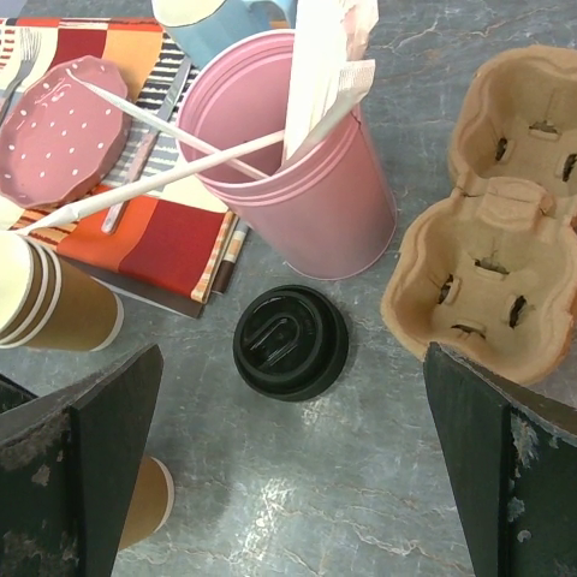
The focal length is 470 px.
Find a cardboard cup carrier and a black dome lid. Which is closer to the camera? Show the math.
Cardboard cup carrier: pixel (517, 230), depth: about 27.5 cm
Black dome lid: pixel (290, 343), depth: about 34.4 cm
Depths: 27.5 < 34.4
Closer: cardboard cup carrier
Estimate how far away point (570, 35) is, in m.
0.38
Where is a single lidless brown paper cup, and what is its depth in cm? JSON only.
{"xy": [150, 498], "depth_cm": 34.4}
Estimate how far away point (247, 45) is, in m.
0.28
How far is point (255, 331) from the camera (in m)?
0.36
